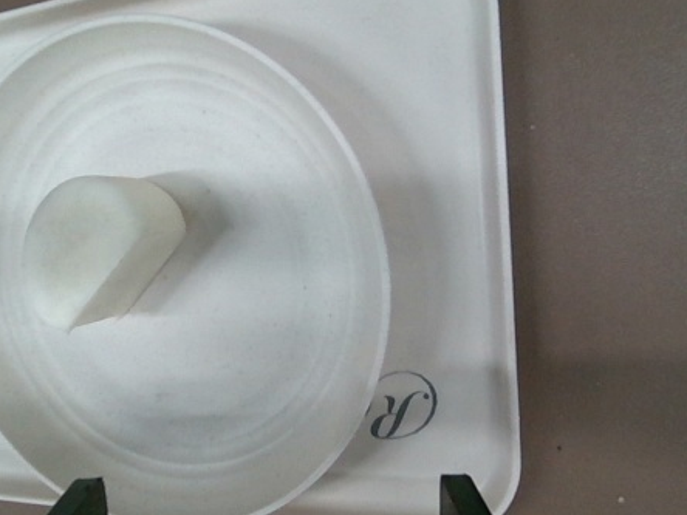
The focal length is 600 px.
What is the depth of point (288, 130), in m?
0.222
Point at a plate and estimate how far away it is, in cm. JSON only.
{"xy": [211, 401], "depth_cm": 25.2}
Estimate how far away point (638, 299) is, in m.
0.199
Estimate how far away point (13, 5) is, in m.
0.263
